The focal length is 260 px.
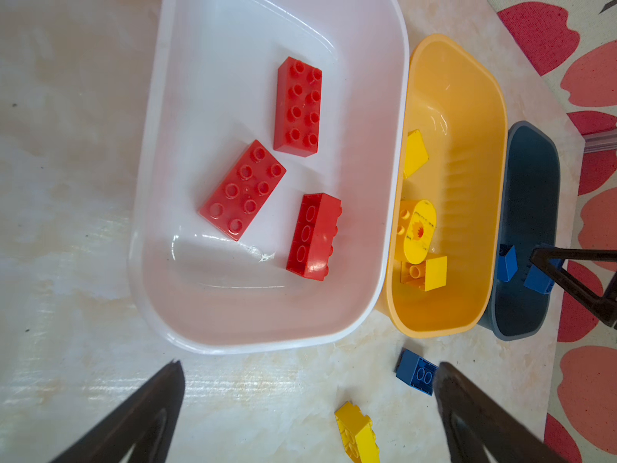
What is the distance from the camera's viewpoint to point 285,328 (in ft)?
0.570

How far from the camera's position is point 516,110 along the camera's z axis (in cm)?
42.8

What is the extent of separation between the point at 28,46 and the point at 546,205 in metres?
0.552

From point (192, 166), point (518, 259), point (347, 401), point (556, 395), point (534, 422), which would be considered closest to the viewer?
point (192, 166)

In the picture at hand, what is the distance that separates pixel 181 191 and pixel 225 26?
0.119m

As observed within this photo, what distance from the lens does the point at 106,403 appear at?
169mm

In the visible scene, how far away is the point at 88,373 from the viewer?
164mm

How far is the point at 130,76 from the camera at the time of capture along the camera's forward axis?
165 millimetres

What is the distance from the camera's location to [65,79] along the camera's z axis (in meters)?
0.150

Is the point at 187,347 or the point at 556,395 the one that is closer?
the point at 187,347

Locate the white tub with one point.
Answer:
[156,161]

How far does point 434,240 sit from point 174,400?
318 millimetres

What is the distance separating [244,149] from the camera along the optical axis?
0.202 meters

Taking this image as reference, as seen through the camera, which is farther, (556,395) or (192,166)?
(556,395)

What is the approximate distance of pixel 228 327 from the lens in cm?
15.8

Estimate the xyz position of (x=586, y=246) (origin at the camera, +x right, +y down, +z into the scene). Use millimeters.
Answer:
(661, 32, 614)

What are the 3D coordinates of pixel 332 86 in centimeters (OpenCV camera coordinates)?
(2.2, -12.5, 23.7)

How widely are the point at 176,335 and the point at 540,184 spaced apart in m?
0.489
